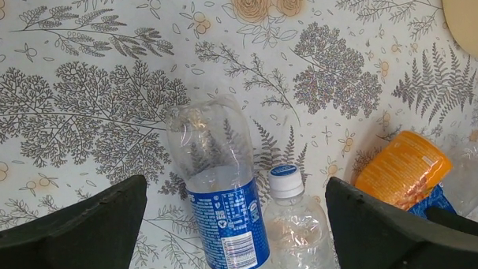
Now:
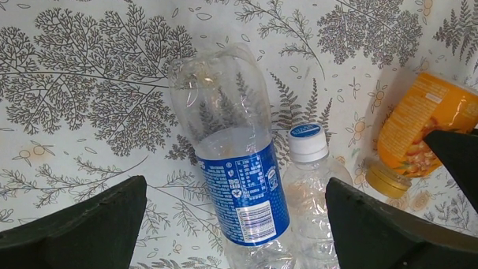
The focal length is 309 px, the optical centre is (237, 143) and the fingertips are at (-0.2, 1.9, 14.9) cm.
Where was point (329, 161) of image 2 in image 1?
[305, 198]
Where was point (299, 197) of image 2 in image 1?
[279, 233]
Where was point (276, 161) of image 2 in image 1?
[258, 198]
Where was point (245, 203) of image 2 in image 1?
[230, 233]
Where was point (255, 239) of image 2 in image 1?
[239, 268]
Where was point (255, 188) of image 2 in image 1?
[239, 219]
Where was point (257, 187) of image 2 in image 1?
[240, 218]
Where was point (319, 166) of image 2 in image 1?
[296, 202]
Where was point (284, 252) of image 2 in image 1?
out of view
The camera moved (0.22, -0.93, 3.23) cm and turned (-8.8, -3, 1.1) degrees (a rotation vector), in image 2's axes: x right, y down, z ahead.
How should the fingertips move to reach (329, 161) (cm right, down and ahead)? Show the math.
Same point in image 1: (305, 198)
Lens distortion: small
With the camera's turn undone = (305, 198) rotated by (8.8, 3, -1.1) degrees = (322, 149)
Shift in y = 149 − 161 = -12 px
Pixels from centre = 149 − 143 = 6 px
Depth = (focal length × move down − pixels from centre × move ahead) ÷ shift = (309 × (-0.93) − 6 × 3.23) ÷ (-12) = (-287.37 − 19.38) ÷ (-12) = -306.75 ÷ (-12) = 25.6 cm
Right of the camera = (x − centre x) × depth ÷ focal length = (329 − 237) × 25.6 ÷ 309 = 7.6 cm
Down from the camera = (y − centre y) × depth ÷ focal length = (161 − 143) × 25.6 ÷ 309 = 1.5 cm
Offset = (right, down, depth) − fingertips = (7.6, 1.5, 25.6) − (-0.2, 1.9, 14.9) = (7.8, -0.4, 10.7) cm
Would the fingertips close on that exact spot? no
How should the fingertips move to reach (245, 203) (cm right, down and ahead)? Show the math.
Same point in image 1: (230, 233)
Lens distortion: small
With the camera's turn undone = (230, 233) rotated by (8.8, 3, -1.1) degrees = (247, 183)
Shift in y = 183 − 203 = -20 px
Pixels from centre = 183 − 143 = 40 px
Depth = (focal length × move down − pixels from centre × move ahead) ÷ shift = (309 × (-0.93) − 40 × 3.23) ÷ (-20) = (-287.37 − 129.2) ÷ (-20) = -416.57 ÷ (-20) = 20.8 cm
Right of the camera = (x − centre x) × depth ÷ focal length = (245 − 237) × 20.8 ÷ 309 = 0.5 cm
Down from the camera = (y − centre y) × depth ÷ focal length = (203 − 143) × 20.8 ÷ 309 = 4.0 cm
Offset = (right, down, depth) − fingertips = (0.5, 4.0, 20.8) − (-0.2, 1.9, 14.9) = (0.7, 2.1, 5.9) cm
Would the fingertips close on that exact spot? no
